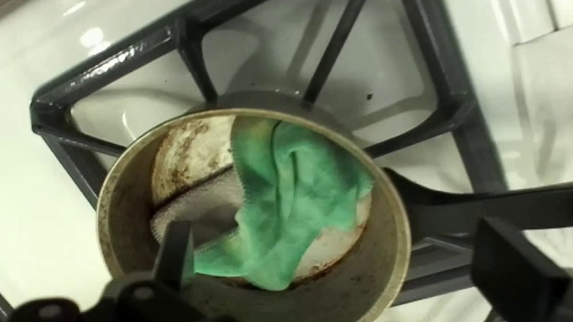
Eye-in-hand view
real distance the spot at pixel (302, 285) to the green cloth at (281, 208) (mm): 82
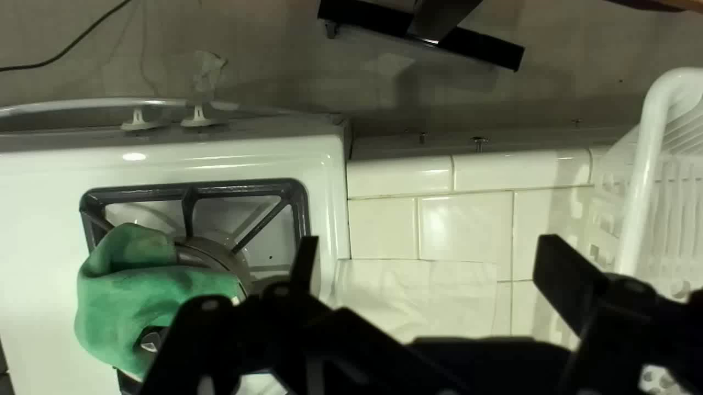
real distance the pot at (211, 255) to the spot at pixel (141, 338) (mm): 94
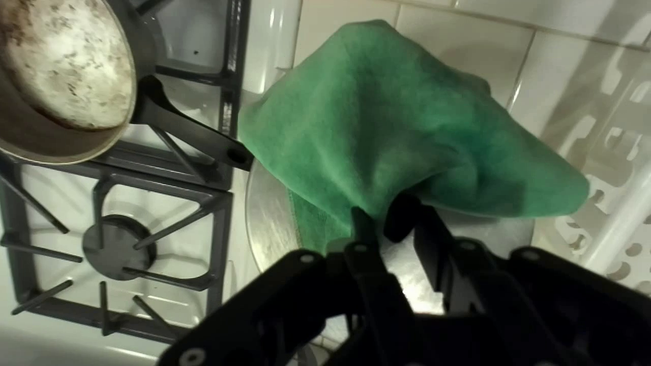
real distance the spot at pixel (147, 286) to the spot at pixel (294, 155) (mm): 402
